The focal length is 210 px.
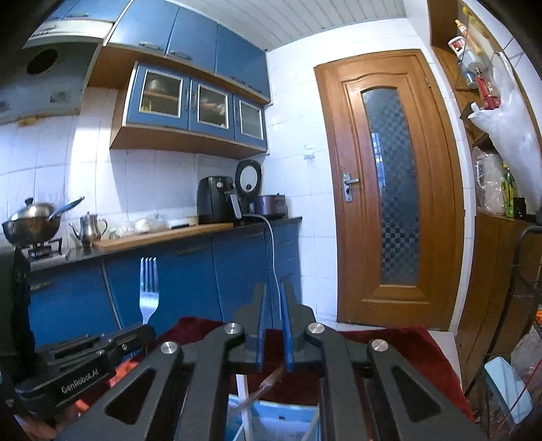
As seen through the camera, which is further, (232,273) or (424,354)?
(232,273)

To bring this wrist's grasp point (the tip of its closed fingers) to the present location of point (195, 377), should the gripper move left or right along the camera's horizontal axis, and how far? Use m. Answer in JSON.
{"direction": "left", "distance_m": 0.025}

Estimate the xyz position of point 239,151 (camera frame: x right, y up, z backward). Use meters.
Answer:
(-0.236, 0.621, -1.442)

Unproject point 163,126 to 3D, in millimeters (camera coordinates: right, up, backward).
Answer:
(-538, 542, -830)

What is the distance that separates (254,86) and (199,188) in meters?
0.889

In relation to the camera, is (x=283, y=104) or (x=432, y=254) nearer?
(x=432, y=254)

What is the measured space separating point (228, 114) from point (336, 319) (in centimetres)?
163.9

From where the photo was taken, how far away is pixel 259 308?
0.310ft

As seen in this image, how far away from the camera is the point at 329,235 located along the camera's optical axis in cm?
138.5

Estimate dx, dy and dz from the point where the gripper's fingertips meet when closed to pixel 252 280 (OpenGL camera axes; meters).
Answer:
(-0.103, -0.203, -0.969)

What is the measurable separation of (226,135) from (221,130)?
0.159 ft

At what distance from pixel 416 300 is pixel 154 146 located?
1897 mm

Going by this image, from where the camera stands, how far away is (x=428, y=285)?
1008 millimetres

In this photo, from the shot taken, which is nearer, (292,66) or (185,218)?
(185,218)

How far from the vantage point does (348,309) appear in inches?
52.54

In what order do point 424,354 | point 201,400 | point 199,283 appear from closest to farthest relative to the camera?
1. point 201,400
2. point 424,354
3. point 199,283

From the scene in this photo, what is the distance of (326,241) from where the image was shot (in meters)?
1.405

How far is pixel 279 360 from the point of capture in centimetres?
32.0

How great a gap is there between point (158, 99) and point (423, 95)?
5.101 ft

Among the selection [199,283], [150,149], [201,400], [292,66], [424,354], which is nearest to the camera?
[201,400]

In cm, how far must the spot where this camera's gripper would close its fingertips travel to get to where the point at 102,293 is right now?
66.4

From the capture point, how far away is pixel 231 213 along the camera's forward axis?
1.182 meters

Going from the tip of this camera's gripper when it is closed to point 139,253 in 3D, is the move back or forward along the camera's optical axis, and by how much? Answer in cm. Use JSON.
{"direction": "forward", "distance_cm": 47.2}

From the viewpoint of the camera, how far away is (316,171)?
4.473 ft

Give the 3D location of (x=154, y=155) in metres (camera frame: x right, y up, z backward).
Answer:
(-0.734, 0.499, -1.089)

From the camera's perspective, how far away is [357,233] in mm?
1243

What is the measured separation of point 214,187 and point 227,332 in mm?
1138
